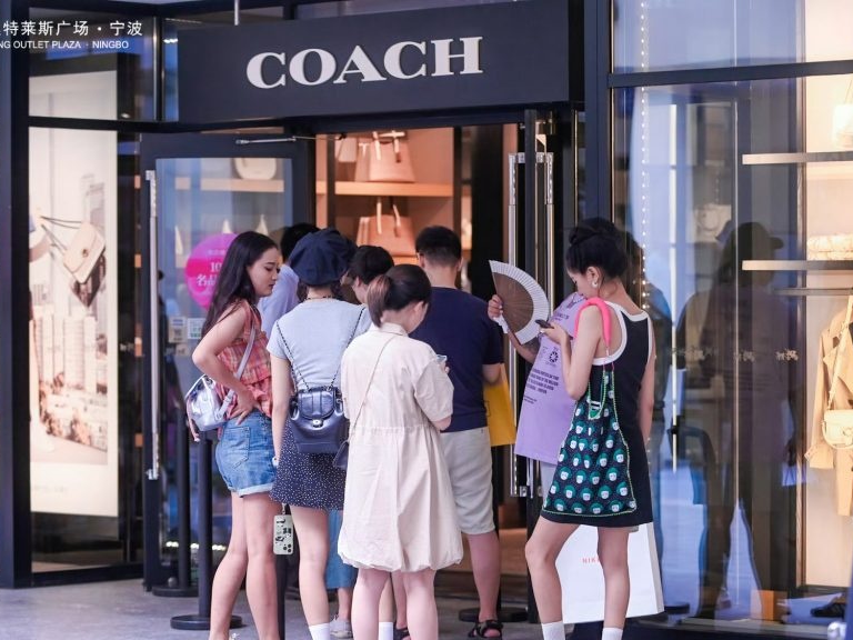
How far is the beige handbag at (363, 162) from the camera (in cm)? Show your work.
Endpoints: (364, 139), (361, 182)
Real size ≈ 27.5 cm
Apparent size = √((364 - 361)² + (182 - 139)²) = 43 px
Focal length ≈ 3060 px
Depth = focal length · real size / apparent size = 3060 · 27.5 / 43 = 1957.0 cm
